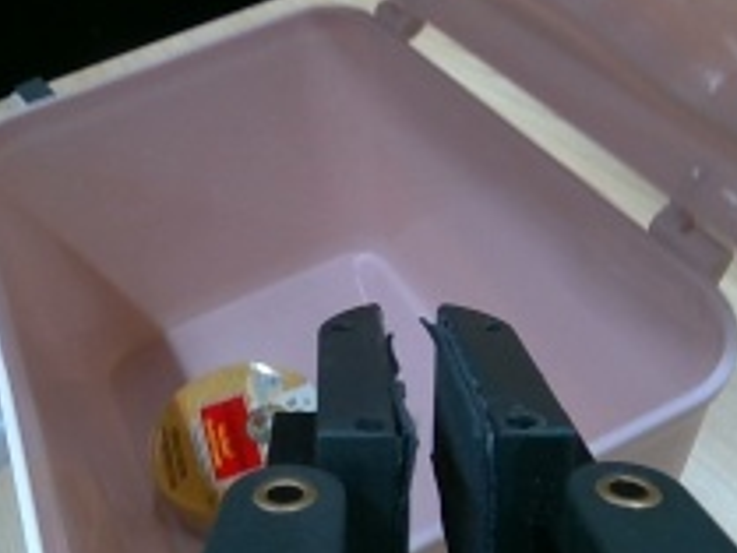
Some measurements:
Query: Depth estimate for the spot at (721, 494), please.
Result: 27.4 cm
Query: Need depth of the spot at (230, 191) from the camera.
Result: 33.0 cm
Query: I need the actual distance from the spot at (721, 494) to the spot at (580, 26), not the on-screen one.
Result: 17.7 cm
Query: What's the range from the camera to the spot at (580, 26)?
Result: 19.4 cm
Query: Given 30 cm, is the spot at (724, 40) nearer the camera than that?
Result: Yes
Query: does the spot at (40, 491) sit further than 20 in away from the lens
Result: No
